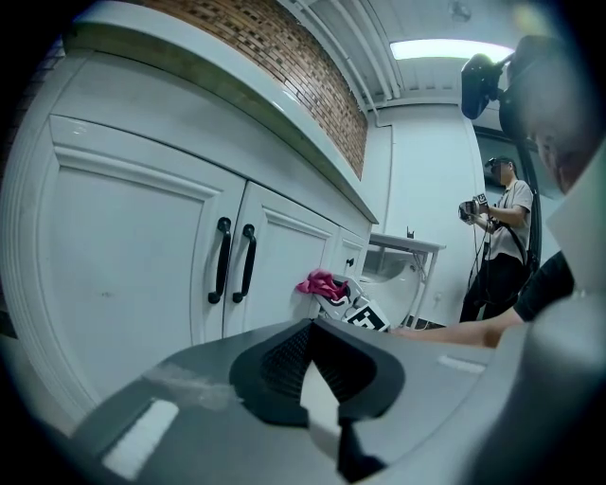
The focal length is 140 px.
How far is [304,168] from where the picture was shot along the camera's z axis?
265 mm

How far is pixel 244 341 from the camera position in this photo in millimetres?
67

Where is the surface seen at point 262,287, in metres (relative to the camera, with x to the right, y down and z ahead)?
(-0.081, 0.077, 0.247)

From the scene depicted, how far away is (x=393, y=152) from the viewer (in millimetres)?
1419

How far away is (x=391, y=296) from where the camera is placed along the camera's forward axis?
792mm

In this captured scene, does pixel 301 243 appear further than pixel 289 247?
Yes

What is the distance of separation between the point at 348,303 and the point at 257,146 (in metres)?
0.346

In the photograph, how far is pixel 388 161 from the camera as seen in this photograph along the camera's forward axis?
4.760 ft

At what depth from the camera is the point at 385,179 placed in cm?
146.5

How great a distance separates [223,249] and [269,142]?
0.585 ft

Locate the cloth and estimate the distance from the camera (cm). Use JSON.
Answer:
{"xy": [320, 282], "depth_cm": 31.8}

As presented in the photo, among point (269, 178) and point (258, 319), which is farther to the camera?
point (258, 319)

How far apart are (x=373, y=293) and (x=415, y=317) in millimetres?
390

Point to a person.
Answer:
(502, 236)

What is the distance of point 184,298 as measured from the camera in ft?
0.485

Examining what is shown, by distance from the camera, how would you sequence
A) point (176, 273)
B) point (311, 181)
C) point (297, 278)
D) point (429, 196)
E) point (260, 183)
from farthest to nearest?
point (429, 196) → point (297, 278) → point (311, 181) → point (260, 183) → point (176, 273)

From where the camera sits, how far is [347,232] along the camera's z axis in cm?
46.7

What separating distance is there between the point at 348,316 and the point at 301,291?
12.2 cm

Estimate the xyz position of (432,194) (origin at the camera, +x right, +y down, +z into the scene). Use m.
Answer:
(1.319, -0.535, 1.183)
